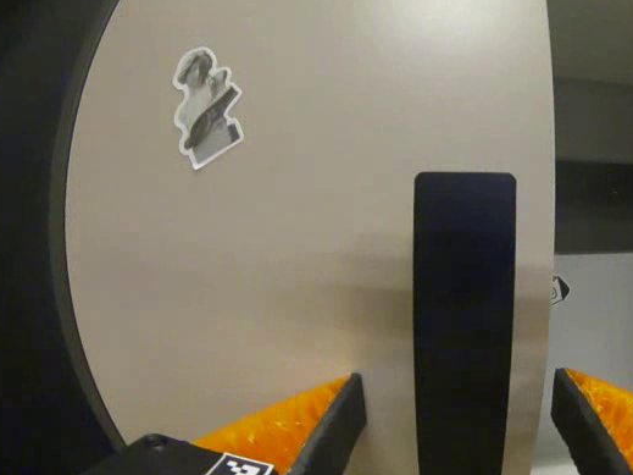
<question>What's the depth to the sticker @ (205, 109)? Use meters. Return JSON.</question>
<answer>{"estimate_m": 0.164}</answer>
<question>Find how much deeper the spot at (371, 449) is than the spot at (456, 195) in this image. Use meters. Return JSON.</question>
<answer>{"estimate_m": 0.047}</answer>
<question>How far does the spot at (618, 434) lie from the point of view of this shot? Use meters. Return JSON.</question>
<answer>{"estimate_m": 0.073}</answer>
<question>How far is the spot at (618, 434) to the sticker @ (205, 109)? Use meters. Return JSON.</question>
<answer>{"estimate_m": 0.206}</answer>
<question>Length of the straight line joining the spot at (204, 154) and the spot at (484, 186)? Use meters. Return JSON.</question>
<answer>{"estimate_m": 0.119}</answer>
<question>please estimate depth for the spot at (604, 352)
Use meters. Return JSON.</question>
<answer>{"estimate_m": 0.356}</answer>
